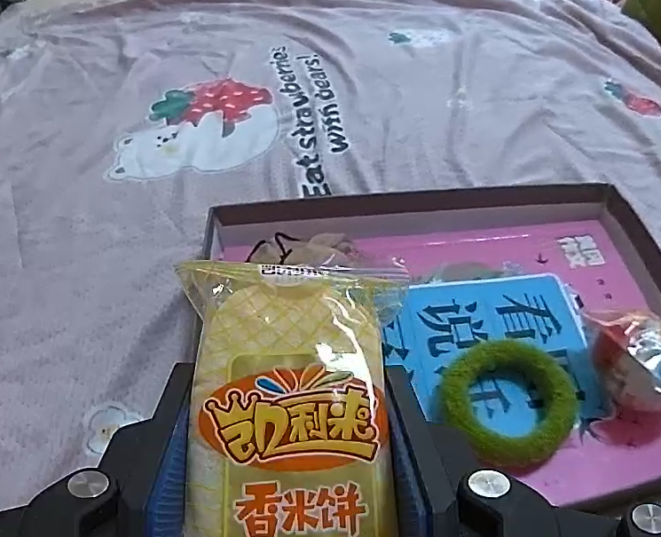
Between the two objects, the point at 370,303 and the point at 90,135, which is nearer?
the point at 370,303

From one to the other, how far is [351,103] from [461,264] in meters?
0.216

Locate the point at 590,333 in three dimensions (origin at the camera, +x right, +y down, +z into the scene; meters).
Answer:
(0.146, 0.037, 0.281)

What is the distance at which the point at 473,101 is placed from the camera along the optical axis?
506 mm

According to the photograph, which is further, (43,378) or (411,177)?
(411,177)

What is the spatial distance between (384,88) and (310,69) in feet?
0.277

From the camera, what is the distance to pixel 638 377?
0.824ft

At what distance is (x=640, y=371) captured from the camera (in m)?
0.250

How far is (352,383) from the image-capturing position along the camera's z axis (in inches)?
4.13

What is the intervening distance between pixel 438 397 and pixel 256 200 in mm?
210

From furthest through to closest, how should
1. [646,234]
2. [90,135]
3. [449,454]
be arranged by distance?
[90,135] > [646,234] > [449,454]

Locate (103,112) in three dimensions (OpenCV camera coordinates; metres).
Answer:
(-0.225, -0.154, 0.496)

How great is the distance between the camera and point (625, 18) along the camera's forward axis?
2.103ft

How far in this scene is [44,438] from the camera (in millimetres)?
262

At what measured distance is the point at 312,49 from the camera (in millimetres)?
582

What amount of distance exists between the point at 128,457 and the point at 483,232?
0.334 m

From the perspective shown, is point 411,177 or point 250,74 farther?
point 250,74

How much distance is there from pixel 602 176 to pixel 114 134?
1.444ft

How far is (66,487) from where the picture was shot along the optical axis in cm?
7.5

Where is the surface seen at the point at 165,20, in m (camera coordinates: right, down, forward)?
(-0.220, -0.332, 0.660)

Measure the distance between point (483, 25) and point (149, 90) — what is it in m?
0.419

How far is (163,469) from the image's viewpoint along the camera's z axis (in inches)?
3.31

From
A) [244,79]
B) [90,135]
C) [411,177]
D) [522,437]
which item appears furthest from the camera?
[244,79]
